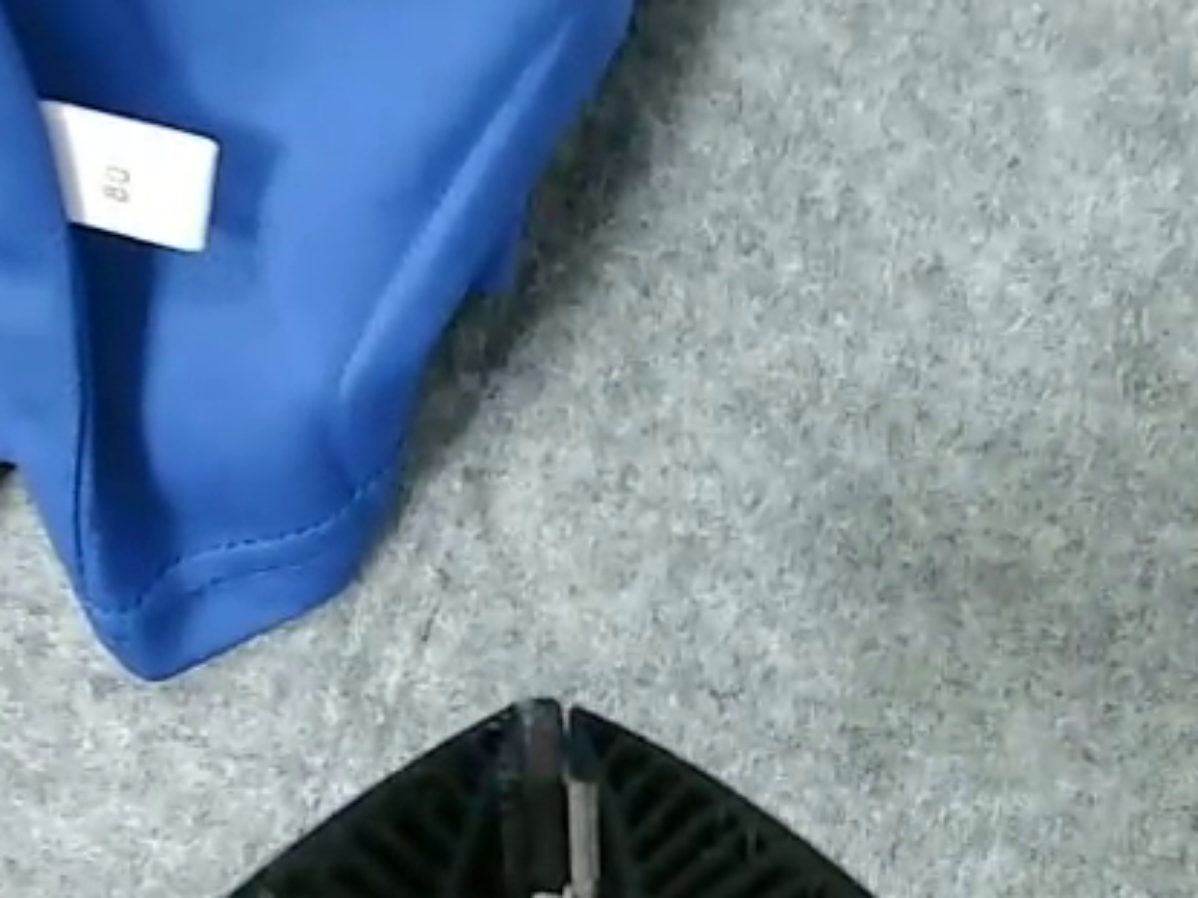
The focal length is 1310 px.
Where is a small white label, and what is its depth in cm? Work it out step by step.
Pixel: (134, 177)
Edges: (55, 161), (212, 198)
Size in the image = √((212 - 55)² + (198 - 161)²) = 161 px
Physical size ≈ 1.8 cm
Distance = focal length · physical size / size in the image = 1310 · 1.8 / 161 = 14.6 cm
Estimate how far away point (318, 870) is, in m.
0.10
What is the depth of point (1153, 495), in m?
0.19
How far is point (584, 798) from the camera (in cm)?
12.0
